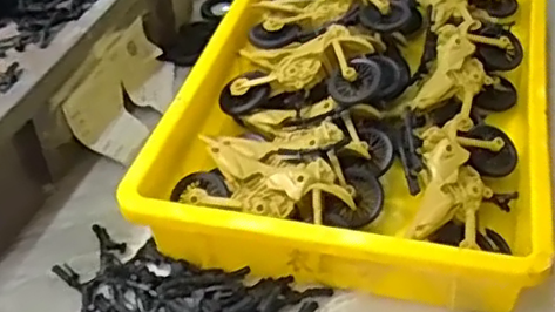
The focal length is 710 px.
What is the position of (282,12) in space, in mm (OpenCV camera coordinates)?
(4, -109, 542)

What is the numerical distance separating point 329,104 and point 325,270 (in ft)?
0.392

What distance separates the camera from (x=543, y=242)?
1.213 feet

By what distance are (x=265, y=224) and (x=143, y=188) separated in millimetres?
77

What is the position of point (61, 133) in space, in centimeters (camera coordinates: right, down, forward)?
(-14.2, -1.6, 49.7)

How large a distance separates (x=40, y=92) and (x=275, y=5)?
18.4cm

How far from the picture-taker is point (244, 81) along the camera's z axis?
0.505 metres

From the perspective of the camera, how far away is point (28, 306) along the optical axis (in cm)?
44.1

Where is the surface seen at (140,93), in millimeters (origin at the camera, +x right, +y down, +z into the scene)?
(-104, -49, 564)

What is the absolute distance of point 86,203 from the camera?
0.495 m

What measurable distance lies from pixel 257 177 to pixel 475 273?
0.147 metres

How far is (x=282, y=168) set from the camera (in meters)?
0.447

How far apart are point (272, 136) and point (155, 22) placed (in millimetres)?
159

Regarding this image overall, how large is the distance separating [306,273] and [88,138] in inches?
7.56

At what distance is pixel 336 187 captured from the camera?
0.439m

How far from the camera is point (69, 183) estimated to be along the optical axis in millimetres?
513

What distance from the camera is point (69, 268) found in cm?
45.4

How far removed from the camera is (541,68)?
468mm
